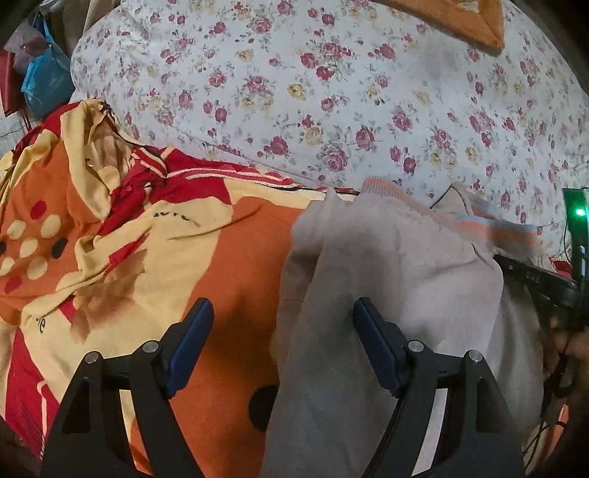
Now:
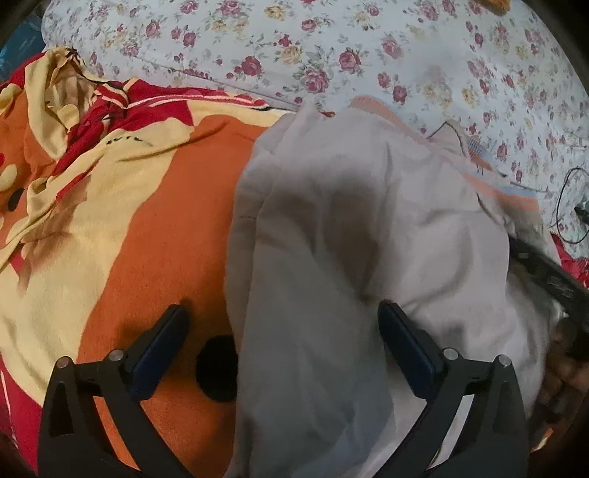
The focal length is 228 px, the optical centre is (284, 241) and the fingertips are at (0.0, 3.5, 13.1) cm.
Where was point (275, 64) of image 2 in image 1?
[300, 145]
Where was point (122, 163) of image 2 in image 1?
[173, 241]
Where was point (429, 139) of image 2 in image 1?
[436, 205]
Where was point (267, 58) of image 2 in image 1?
[292, 139]
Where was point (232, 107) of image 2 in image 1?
[265, 188]
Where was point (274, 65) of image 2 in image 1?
[299, 146]
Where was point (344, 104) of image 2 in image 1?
[361, 180]
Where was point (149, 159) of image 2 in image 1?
[197, 238]
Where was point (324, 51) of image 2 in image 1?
[342, 130]
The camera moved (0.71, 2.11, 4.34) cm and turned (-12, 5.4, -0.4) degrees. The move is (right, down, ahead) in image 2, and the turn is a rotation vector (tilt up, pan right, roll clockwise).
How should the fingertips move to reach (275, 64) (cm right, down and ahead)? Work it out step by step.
Match in image 1: (300, 145)
Lens distortion: too large to triangulate
Depth by eye ≈ 19.7 cm
Right of the camera ≈ -0.9 cm
Down from the camera ≈ -19.6 cm
Offset = (right, down, depth) - fingertips = (-0.9, -19.6, 19.7) - (0.0, 3.5, 13.1) = (-0.9, -23.1, 6.6) cm
Would closing now pinch that exact spot? no
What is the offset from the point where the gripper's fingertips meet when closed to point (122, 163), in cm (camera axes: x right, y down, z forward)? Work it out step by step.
Match in image 1: (173, 241)
Lens distortion: too large to triangulate
Depth by eye ≈ 14.2 cm
Right of the camera ≈ -13.1 cm
Down from the camera ≈ -6.3 cm
Offset = (right, down, depth) - fingertips = (-13.1, -6.3, 14.2) - (0.0, 3.5, 13.1) = (-13.1, -9.8, 1.1) cm
Would closing now pinch that exact spot? no
